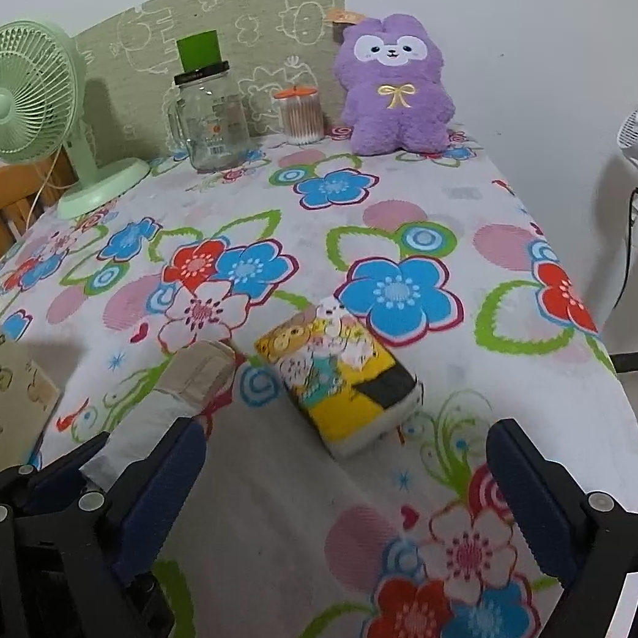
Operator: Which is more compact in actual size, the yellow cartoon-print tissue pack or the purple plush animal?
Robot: The yellow cartoon-print tissue pack
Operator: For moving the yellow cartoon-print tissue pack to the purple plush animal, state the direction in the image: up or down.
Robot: Up
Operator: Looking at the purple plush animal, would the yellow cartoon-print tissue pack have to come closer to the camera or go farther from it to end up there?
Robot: Farther
